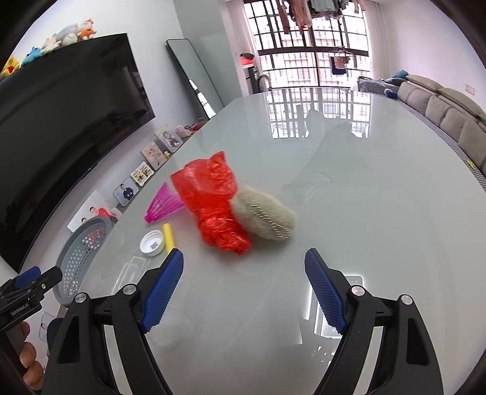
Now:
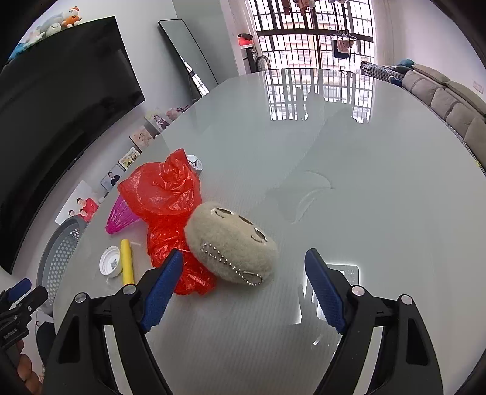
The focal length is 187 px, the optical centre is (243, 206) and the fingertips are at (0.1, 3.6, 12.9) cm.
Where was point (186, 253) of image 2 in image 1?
[230, 222]
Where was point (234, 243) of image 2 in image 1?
[271, 205]
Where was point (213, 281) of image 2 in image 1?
[250, 241]
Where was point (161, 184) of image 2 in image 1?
[209, 175]
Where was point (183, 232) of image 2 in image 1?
[229, 205]
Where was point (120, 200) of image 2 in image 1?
[164, 192]
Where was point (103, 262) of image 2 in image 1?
[143, 244]
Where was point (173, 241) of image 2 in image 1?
[220, 214]
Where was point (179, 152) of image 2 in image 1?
[220, 153]
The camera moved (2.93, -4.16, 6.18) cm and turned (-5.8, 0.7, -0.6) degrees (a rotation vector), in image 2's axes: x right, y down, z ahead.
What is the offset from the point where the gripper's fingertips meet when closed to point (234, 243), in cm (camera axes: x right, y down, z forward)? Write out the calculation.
Match in image 1: (271, 205)
Lens distortion: small
With the camera's turn undone = (271, 205) rotated by (5.8, -0.7, 0.6) degrees = (269, 186)
Shift in y = 186 - 243 = -57 px
Pixels from centre = 186 - 206 = -20 px
Depth = (focal length * move down - pixels from centre * move ahead) / shift = (187 * (-4.16) - (-20) * 6.18) / (-57) = (-777.92 - (-123.6)) / (-57) = -654.32 / (-57) = 11.5 cm
Right of the camera = (x - centre x) * depth / focal length = (234 - 243) * 11.5 / 187 = -0.6 cm
Down from the camera = (y - centre y) * depth / focal length = (243 - 206) * 11.5 / 187 = 2.3 cm
From the fingertips = (right, down, depth) - fingertips = (-0.6, 2.3, 11.5) - (0.1, 3.6, 12.9) = (-0.7, -1.3, -1.4) cm
Between the fingers? maybe
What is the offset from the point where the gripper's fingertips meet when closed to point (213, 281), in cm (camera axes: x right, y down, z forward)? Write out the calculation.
Match in image 1: (250, 241)
Lens distortion: too large to triangulate
Depth ~ 14.0 cm
Right of the camera ~ -2.5 cm
Down from the camera ~ 5.9 cm
From the fingertips = (right, down, depth) - fingertips = (-2.5, 5.9, 14.0) - (0.1, 3.6, 12.9) = (-2.6, 2.3, 1.1) cm
Between the fingers? no
